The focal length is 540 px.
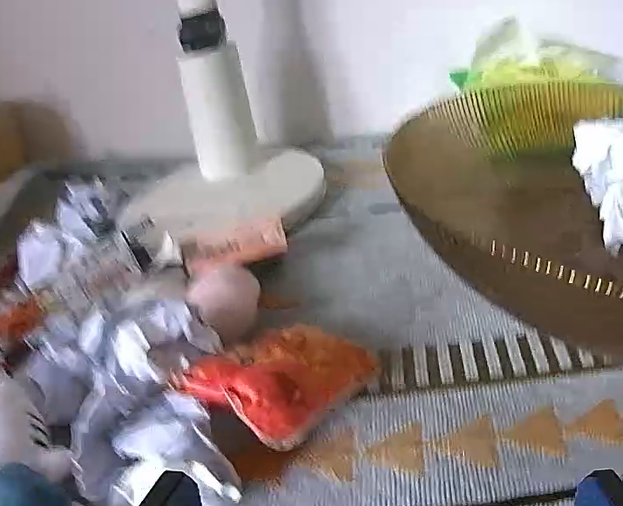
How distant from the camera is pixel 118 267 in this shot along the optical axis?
0.258 metres

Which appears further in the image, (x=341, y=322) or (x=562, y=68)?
(x=562, y=68)

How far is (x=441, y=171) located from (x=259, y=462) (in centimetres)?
18.2

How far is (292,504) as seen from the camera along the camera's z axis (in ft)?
0.572

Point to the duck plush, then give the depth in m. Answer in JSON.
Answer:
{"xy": [17, 490], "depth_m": 0.143}

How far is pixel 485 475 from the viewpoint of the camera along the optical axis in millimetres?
168

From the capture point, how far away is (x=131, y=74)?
457mm

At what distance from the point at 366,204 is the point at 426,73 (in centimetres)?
15.9

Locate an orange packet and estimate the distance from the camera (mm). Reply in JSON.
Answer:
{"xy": [281, 378], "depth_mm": 172}

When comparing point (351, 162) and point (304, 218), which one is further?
point (351, 162)

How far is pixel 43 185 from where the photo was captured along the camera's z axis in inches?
17.92

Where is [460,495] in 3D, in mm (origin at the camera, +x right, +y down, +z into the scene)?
(49, 82, 164)

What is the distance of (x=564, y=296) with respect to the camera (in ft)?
0.492

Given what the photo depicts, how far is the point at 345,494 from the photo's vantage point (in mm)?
175

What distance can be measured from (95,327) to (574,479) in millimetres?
188

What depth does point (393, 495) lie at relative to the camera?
0.557 feet

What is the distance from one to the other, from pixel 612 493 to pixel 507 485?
0.289 ft

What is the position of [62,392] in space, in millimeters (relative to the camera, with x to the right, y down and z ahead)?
(-103, 53, 197)

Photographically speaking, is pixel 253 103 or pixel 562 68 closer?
pixel 562 68
